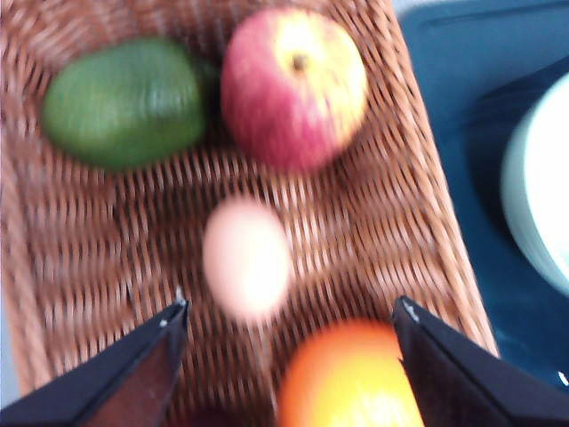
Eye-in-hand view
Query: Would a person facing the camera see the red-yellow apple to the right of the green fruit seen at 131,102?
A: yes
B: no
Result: B: no
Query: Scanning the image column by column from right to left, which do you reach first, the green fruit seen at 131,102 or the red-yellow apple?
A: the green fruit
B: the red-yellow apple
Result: B: the red-yellow apple
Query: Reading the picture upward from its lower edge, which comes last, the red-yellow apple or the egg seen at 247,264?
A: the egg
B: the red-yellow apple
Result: B: the red-yellow apple
